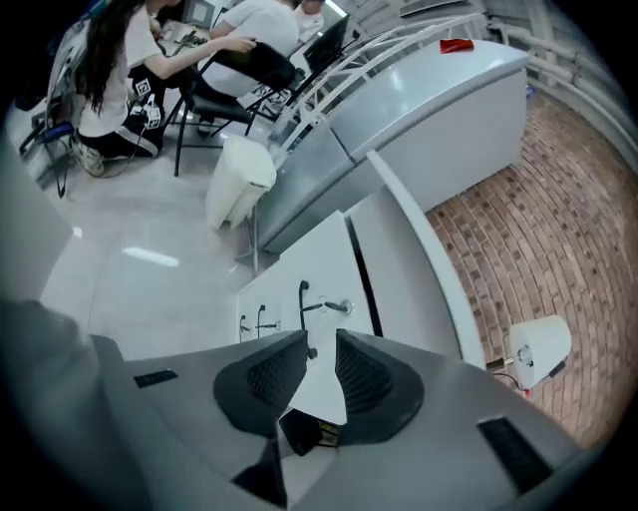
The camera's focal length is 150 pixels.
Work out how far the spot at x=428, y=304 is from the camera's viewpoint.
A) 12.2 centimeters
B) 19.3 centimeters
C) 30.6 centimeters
A) 12.2 centimeters
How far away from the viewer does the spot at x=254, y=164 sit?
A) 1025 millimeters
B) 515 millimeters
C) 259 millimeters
B) 515 millimeters
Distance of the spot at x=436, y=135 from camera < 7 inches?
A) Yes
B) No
B) No
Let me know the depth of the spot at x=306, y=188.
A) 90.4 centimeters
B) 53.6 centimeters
B) 53.6 centimeters
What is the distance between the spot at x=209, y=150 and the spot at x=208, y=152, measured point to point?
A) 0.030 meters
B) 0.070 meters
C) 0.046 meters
A) 0.030 meters
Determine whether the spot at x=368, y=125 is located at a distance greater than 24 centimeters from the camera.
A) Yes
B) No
A) Yes
